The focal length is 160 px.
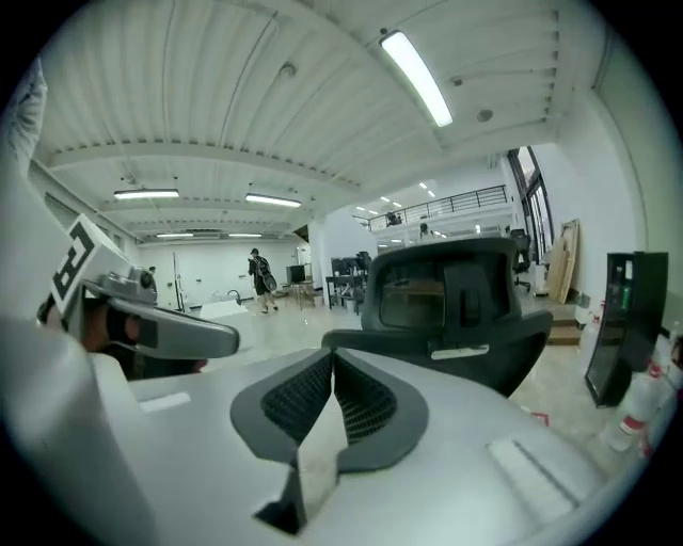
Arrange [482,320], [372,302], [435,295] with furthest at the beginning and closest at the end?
[372,302] > [435,295] > [482,320]

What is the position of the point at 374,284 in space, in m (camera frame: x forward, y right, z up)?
(0.321, 0.074, -0.030)

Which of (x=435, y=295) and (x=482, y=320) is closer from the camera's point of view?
(x=482, y=320)

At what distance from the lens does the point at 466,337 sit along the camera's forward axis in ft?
0.63

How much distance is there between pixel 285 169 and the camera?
2231 millimetres

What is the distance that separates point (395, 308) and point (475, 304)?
0.14m

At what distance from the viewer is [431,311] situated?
9.79 inches

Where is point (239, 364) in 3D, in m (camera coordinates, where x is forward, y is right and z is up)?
(1.816, -1.338, -1.296)

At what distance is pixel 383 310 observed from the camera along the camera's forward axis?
312 mm

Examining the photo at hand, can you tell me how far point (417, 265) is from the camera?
0.26 m

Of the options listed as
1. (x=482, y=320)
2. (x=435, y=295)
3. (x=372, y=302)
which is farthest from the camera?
(x=372, y=302)

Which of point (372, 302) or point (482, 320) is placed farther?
point (372, 302)

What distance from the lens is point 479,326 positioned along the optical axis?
0.18 meters

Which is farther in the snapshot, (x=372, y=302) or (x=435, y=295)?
(x=372, y=302)

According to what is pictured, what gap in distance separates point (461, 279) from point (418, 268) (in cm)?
7.3

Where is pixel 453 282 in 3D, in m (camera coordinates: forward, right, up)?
(0.205, 0.168, -0.018)

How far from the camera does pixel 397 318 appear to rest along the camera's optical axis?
0.29 meters

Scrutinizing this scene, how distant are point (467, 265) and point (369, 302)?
195 mm

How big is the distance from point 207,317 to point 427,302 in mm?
2874

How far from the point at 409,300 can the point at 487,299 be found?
0.13m

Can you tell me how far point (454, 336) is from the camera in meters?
0.20

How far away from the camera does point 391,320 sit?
0.30 meters

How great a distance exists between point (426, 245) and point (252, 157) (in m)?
2.63
